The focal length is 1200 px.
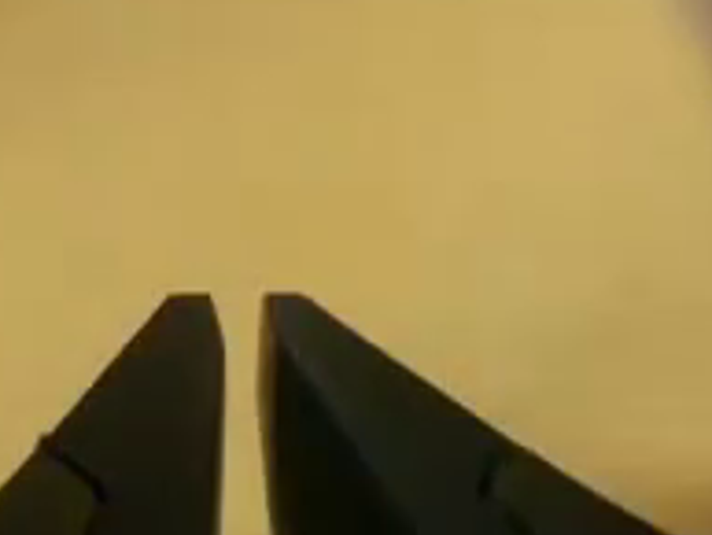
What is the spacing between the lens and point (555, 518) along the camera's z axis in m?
0.07

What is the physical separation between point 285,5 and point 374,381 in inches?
3.82

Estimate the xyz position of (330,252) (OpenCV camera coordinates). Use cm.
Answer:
(-0.4, -0.2, 15.9)

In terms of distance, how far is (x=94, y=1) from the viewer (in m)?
0.18

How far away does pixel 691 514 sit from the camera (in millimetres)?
136

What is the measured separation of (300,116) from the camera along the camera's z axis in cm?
16.7

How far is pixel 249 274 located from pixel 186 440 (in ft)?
0.28

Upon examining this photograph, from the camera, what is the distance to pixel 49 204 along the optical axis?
0.567ft

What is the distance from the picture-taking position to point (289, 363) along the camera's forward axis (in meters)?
0.09

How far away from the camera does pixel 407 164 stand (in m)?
0.16

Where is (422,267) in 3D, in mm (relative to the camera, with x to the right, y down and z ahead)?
(8, 0, 154)

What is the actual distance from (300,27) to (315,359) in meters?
0.09

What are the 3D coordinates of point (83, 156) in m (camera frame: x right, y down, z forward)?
(-0.041, -0.016, 0.174)

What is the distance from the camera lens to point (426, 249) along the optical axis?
0.508 feet

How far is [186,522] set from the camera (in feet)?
0.22
